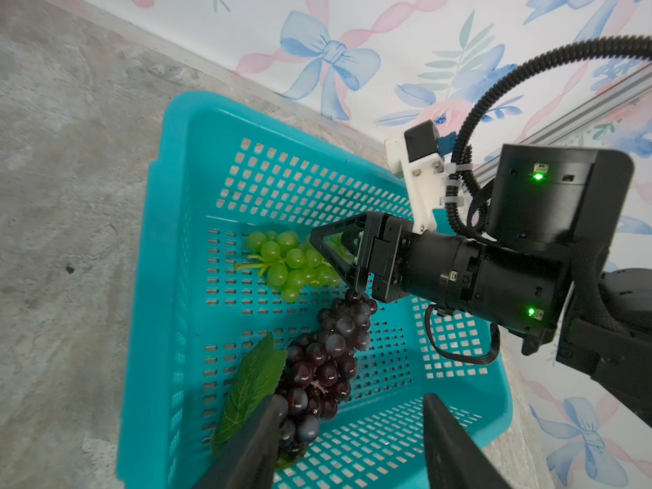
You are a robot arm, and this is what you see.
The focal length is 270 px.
> Would a move to the left bring the gripper in line with the teal perforated plastic basket at (242, 175)? Write 1 for yes and 0 for no.
1
> Determine, in the wrist camera frame, whether the TCP must shift up or down to point straight at the teal perforated plastic basket at (242, 175).
That's a move up.
> How far must the jaws travel forward to reach the level of the leaf at (258, 374)?
Still 8.2 centimetres.
> am I lined up on the leaf at (258, 374) to within 5 centimetres
Write 1 for yes and 0 for no.
0
> how far in front of the tool tip is the teal perforated plastic basket at (242, 175), along the approach
Around 17.6 centimetres forward.
